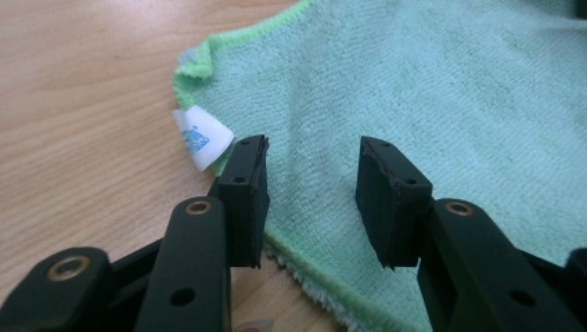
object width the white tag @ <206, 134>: 1.3 cm
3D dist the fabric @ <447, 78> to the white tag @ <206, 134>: 10.8 cm
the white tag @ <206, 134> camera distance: 9.8 cm
